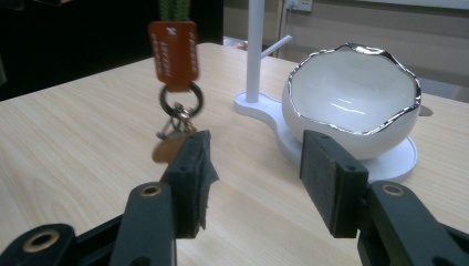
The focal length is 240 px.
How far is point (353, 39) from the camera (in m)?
1.471
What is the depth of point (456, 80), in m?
1.304
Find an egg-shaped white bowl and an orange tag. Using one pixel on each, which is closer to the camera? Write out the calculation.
Egg-shaped white bowl: pixel (352, 96), depth ≈ 29.1 cm
Orange tag: pixel (173, 34), depth ≈ 12.5 cm
Compare the depths: 12.5 < 29.1
Closer: orange tag
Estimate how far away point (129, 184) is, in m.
0.252
